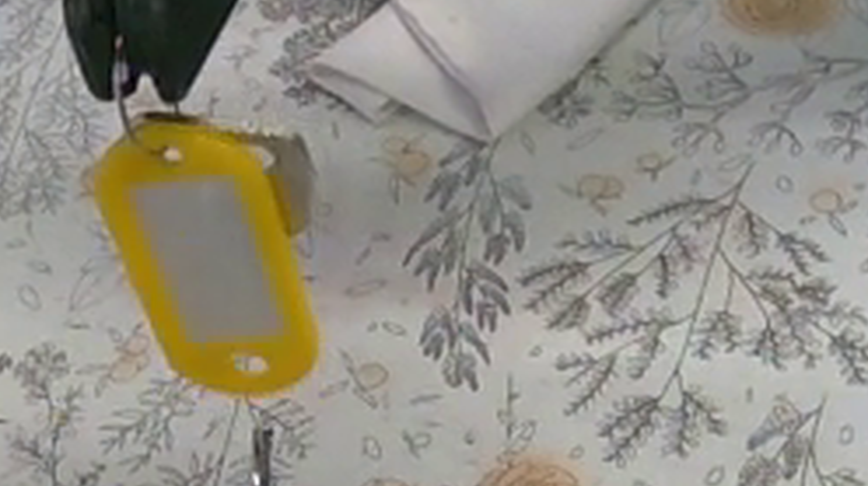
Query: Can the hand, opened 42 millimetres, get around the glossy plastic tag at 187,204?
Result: yes
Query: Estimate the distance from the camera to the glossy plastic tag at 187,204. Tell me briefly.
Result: Estimated at 159 millimetres.
